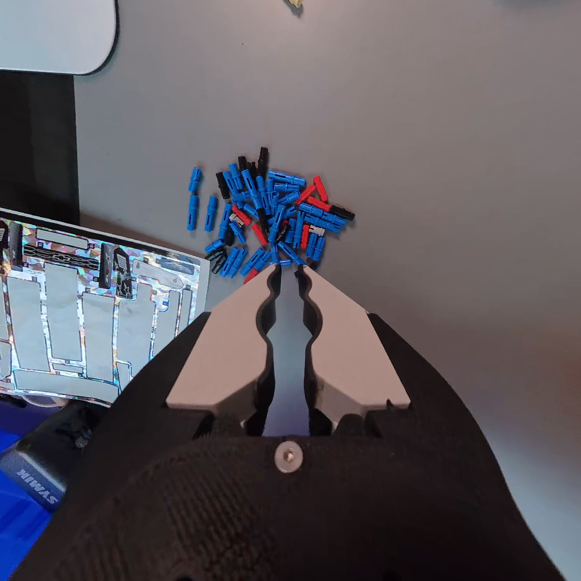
Say which is more distant from the camera: the surface at 454,413 or the grey table seen at 440,157. Reply in plain English. Between the surface at 454,413 and the grey table seen at 440,157, the one lying at greater depth is the grey table seen at 440,157.
How far is the surface at 502,260 from the grey table seen at 440,157? In centimetres, please. Reply in plain English. The Euclidean distance from the surface at 502,260 to the grey table seen at 440,157 measures 7.6 cm.
Compute the depth of the surface at 502,260 in camera coordinates. In centimetres, please. Reply in plain English. The distance from the camera to the surface at 502,260 is 15.4 cm.
What's the as-the-crow-flies distance from the surface at 23,464 to the surface at 280,142? In centimetres, please. Reply in plain English. The estimated distance from the surface at 280,142 to the surface at 23,464 is 29.9 cm.
Range to the surface at 248,78? In centimetres, please. Reply in plain English. The surface at 248,78 has a depth from the camera of 14.3 cm.
